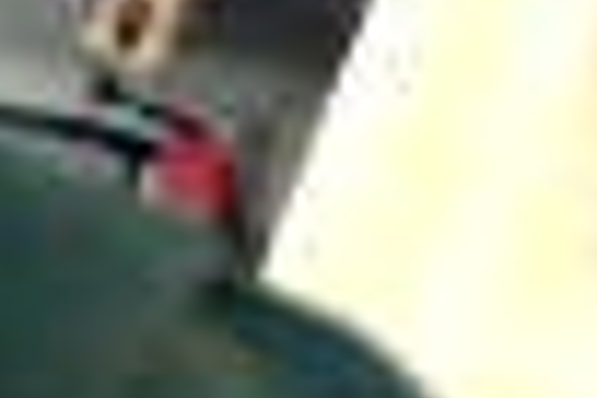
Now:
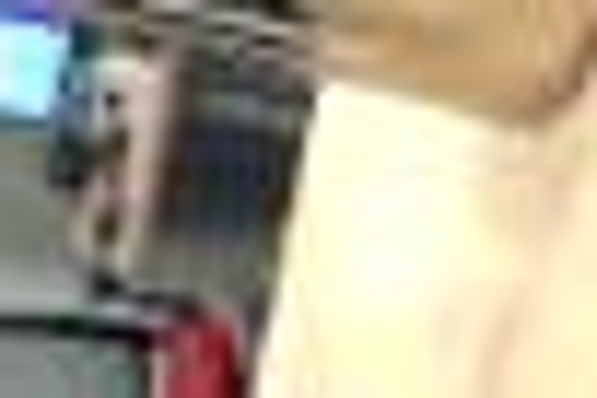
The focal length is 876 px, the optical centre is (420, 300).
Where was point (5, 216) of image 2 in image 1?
[17, 4]
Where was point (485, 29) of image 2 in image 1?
out of view
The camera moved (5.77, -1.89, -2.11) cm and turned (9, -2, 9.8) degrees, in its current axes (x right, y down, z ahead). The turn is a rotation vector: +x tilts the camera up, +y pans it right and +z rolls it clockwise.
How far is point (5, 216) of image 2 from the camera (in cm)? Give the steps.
In image 1: (17, 4)
Lens distortion: too large to triangulate
Depth ≈ 227.6 cm
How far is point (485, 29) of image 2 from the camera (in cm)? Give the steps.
In image 1: out of view, so can't triangulate
Depth ≈ 37.3 cm
